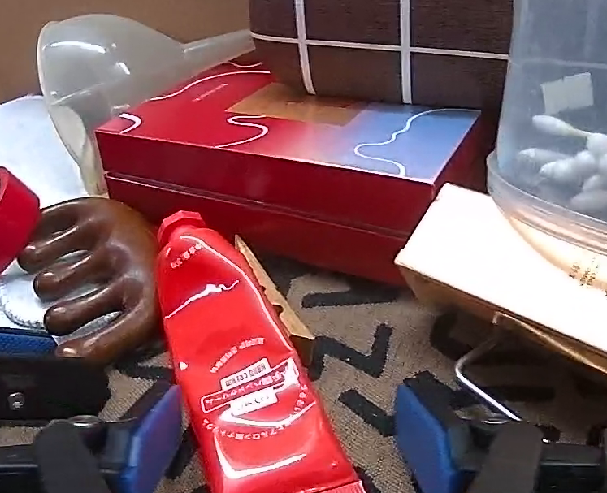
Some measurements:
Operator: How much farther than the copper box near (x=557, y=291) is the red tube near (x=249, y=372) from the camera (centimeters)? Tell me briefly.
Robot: The red tube near (x=249, y=372) is farther by 2.5 cm.
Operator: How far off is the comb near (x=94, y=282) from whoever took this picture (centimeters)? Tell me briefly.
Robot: The comb near (x=94, y=282) sits about 21.7 cm away.
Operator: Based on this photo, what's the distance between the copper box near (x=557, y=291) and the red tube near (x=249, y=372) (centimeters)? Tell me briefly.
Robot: Approximately 8.8 cm.
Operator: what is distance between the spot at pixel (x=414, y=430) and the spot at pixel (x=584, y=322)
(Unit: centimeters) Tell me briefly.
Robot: Best guess: 5.4 cm.
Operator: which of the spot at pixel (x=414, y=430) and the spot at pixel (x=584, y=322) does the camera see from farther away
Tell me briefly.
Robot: I think the spot at pixel (x=584, y=322).
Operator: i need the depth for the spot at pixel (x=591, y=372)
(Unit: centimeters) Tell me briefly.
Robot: 14.9 cm.
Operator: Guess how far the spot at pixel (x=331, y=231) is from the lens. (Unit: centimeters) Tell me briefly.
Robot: Around 20.6 cm.
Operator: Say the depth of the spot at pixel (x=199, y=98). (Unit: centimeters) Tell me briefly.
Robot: 25.6 cm or so.
